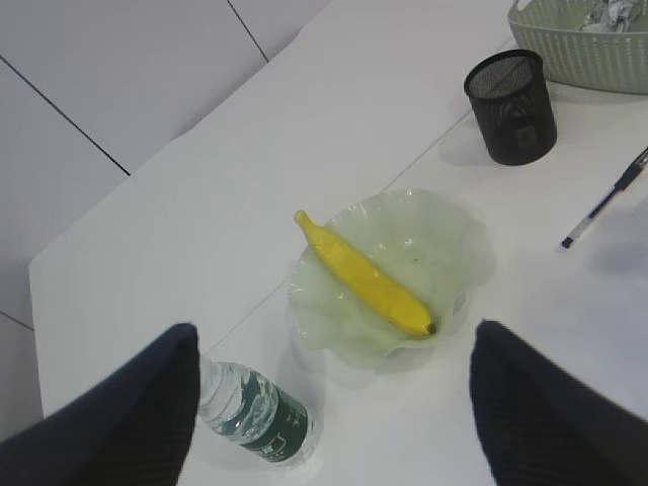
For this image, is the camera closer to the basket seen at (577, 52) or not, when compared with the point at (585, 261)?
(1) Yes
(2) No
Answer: 2
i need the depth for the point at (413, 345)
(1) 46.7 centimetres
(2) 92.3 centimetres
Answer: 1
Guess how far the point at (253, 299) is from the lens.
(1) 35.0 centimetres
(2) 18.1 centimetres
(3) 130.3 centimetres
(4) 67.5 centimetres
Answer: 4
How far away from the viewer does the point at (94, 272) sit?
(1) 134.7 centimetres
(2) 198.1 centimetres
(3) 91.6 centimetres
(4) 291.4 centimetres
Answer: 3
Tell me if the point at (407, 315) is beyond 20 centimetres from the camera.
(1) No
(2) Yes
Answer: 2
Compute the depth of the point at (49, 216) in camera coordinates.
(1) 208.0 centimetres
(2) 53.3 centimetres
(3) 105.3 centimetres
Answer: 3
